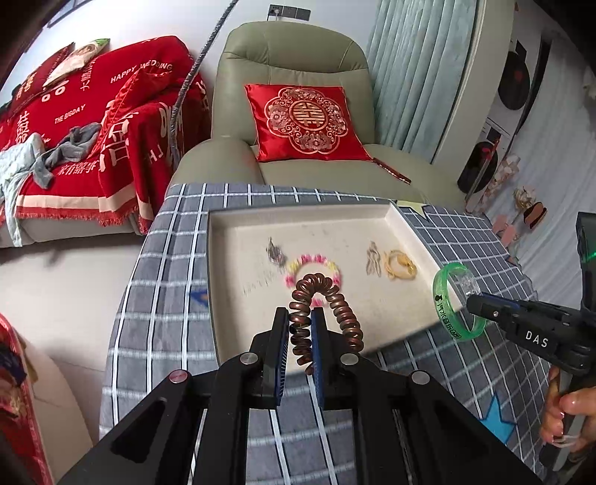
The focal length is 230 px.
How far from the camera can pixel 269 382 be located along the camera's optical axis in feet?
0.23

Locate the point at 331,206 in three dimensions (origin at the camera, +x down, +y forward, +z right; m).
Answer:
(-0.071, 0.331, 0.046)

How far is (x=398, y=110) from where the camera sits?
92.2 centimetres

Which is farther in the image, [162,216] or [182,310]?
[162,216]

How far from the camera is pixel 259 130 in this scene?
0.71 m

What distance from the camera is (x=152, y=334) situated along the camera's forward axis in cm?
19.0

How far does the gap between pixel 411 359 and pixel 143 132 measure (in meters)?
0.82

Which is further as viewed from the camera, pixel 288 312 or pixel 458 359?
pixel 458 359

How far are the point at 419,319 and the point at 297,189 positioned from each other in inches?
11.28

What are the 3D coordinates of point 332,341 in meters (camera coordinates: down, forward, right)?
(0.037, 0.094, 0.014)

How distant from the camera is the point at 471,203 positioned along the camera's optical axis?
1.56 meters

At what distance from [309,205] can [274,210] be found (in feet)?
0.17

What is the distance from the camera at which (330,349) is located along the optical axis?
0.285 feet

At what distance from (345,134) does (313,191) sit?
0.51 m

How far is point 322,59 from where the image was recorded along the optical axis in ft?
2.53

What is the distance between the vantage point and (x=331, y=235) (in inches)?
12.81

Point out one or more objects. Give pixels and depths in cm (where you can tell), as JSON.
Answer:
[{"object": "green armchair", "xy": [291, 60], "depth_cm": 74.2}, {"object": "cream tray", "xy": [231, 261], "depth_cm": 26.6}, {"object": "yellow cord bracelet", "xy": [400, 266]}, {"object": "small grey charm", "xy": [274, 252], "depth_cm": 28.4}, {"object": "brown spiral hair tie", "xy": [337, 304]}, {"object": "red cushion", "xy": [307, 121], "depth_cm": 70.7}]

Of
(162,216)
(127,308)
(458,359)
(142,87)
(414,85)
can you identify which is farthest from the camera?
(414,85)
